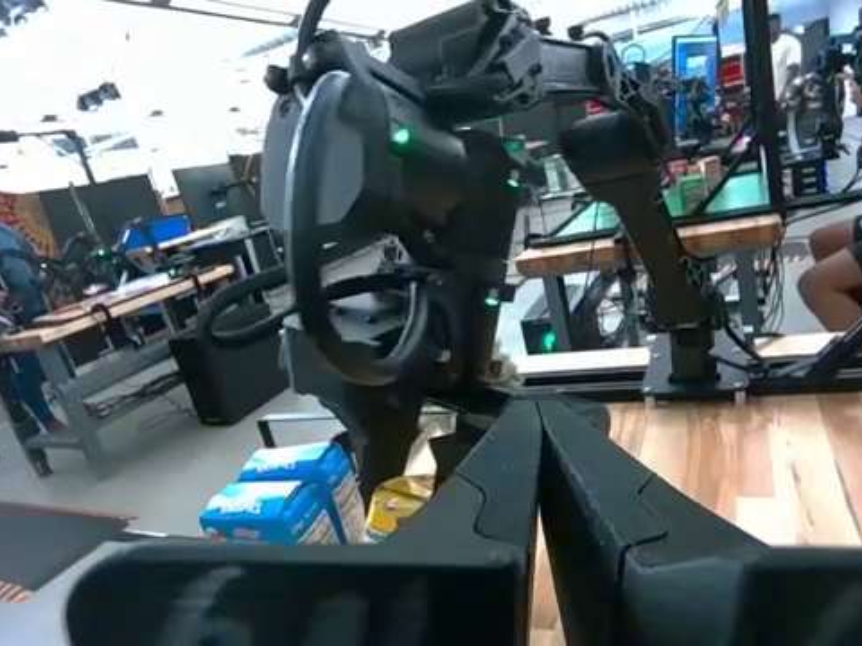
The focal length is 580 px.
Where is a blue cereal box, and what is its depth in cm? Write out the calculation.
Position in the image: (259, 512)
Endpoints: (202, 513), (327, 513)
Size in the image = 327 − 202 = 125 px
Actual size ≈ 8.4 cm
Distance from the camera = focal length × actual size ÷ size in the image = 580 × 8.4 ÷ 125 = 39.0 cm
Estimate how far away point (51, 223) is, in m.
3.813
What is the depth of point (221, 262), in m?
4.249
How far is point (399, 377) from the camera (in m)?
0.259
